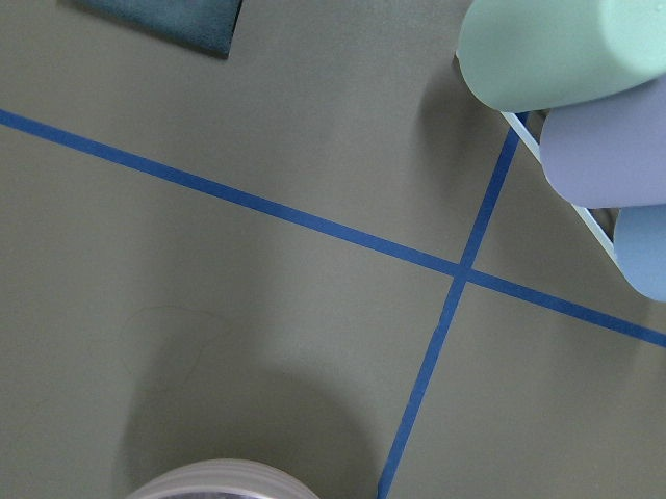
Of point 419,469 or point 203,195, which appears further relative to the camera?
point 419,469

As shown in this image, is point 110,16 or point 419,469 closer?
point 110,16

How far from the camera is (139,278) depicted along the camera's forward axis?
35.5cm

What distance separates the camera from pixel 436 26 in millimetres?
344

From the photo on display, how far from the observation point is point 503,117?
0.351 m

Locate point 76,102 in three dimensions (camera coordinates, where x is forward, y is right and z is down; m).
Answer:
(0.343, -0.184, -0.104)

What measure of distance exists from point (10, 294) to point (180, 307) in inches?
4.91

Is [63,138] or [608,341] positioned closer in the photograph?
[63,138]

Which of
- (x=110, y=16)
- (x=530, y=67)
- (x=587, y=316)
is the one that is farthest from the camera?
(x=587, y=316)

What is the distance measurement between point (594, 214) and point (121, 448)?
1.296 ft

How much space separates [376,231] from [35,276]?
0.829 feet

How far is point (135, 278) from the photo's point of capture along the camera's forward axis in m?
0.355

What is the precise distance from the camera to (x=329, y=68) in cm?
34.5

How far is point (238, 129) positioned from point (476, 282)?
20.9 cm

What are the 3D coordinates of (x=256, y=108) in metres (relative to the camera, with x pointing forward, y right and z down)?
(0.346, -0.056, -0.100)

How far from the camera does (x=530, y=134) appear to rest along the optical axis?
0.341 meters

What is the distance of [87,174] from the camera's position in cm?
34.8

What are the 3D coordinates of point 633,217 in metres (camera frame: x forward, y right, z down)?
(0.288, 0.179, -0.018)

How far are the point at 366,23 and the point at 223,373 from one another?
0.911ft

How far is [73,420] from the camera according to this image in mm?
364

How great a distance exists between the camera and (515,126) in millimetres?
346

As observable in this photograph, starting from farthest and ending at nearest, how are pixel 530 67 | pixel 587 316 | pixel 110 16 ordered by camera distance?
1. pixel 587 316
2. pixel 110 16
3. pixel 530 67

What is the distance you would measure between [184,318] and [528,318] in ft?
0.849
